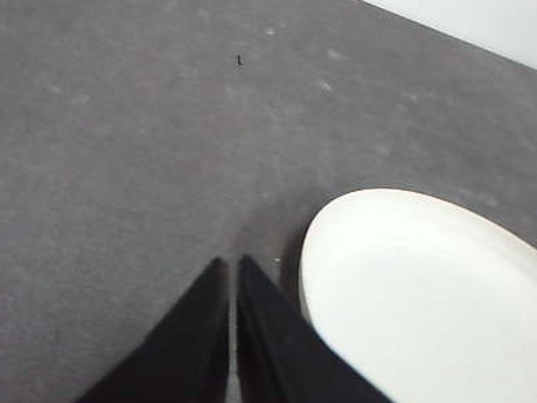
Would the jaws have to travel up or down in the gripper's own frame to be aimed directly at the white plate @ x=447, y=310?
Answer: Down.
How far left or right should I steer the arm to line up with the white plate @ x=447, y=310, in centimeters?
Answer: 11.5 centimeters to the right.
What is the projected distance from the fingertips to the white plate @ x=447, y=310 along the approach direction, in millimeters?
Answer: 173 millimeters.
